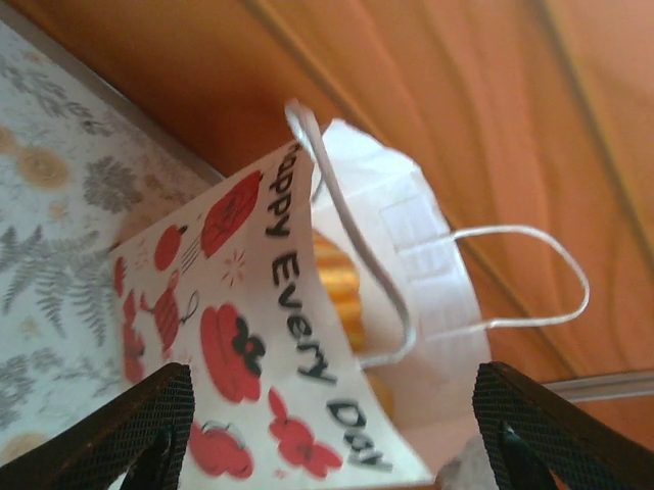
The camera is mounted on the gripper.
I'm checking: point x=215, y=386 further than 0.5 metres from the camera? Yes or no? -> no
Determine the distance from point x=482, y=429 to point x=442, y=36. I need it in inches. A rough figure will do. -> 15 inches
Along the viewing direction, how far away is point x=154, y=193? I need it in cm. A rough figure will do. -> 43 centimetres
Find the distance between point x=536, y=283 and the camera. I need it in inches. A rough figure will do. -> 25 inches
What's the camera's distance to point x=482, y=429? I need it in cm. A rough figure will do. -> 9 centimetres
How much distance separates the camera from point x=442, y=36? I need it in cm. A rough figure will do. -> 37 centimetres
